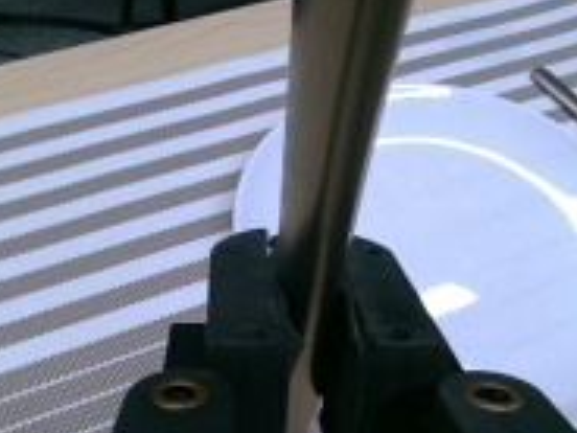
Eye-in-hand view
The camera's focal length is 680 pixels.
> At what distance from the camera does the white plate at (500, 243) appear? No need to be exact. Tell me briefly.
The estimated depth of the white plate at (500, 243) from the camera is 33cm.
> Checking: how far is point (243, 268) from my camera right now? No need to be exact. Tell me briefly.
In this image, the depth of point (243, 268) is roughly 9cm.
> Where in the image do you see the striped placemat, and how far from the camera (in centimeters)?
(48, 258), 31cm
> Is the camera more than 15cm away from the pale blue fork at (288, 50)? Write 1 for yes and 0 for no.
This photo doesn't show any pale blue fork.
